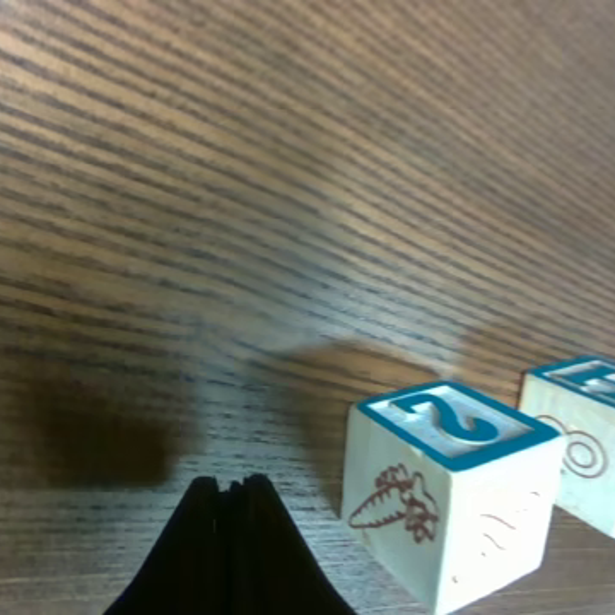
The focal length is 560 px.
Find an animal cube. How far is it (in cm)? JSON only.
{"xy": [451, 460], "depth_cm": 9.5}
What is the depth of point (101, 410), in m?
0.093
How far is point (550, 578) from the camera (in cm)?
17.8
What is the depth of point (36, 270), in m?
0.082
